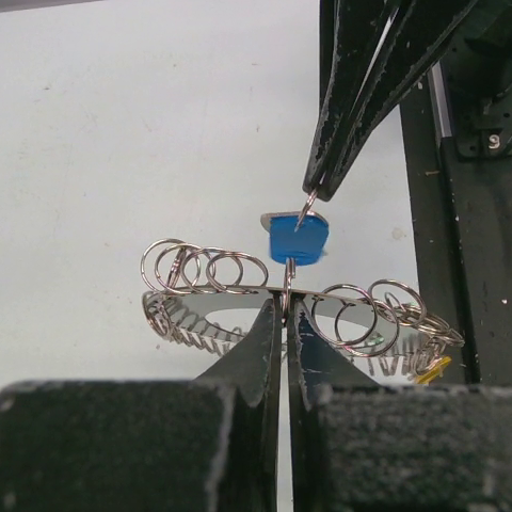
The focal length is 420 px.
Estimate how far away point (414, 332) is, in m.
0.182
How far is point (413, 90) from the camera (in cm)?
49.5
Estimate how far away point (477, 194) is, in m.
0.414
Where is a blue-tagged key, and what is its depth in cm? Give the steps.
Location: (298, 236)
Edge pixels: (269, 239), (326, 239)
Size in the image = 326 − 269 = 57 px
Actual size ≈ 2.3 cm
Depth = focal length × actual size ÷ size in the image = 420 × 2.3 ÷ 57 = 16.9 cm
